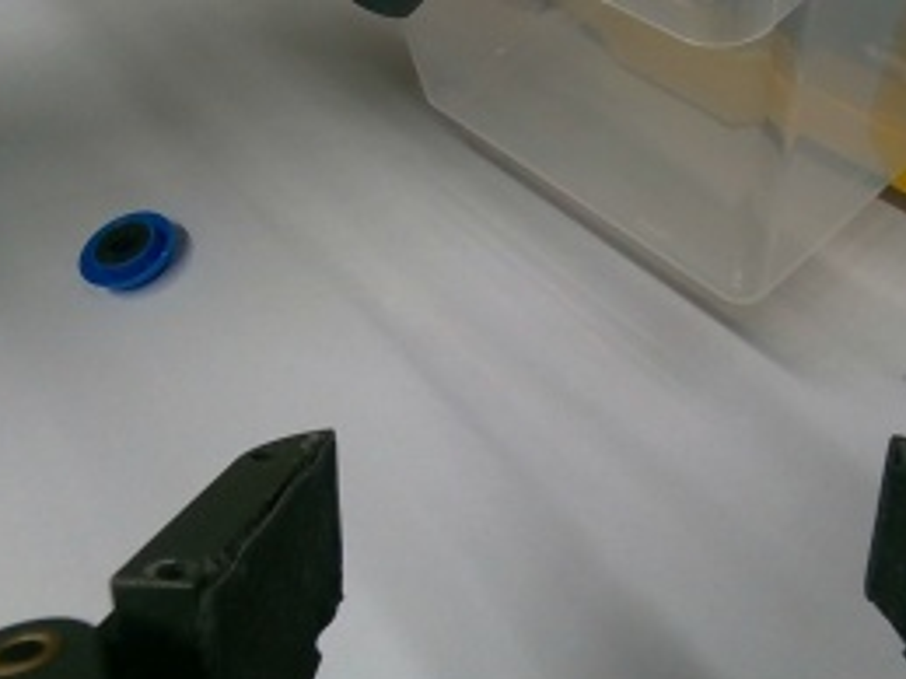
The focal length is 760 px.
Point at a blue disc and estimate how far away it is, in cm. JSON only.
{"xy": [131, 250], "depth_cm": 22.6}
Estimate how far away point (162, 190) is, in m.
0.24
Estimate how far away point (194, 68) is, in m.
0.28
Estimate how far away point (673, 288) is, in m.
0.19
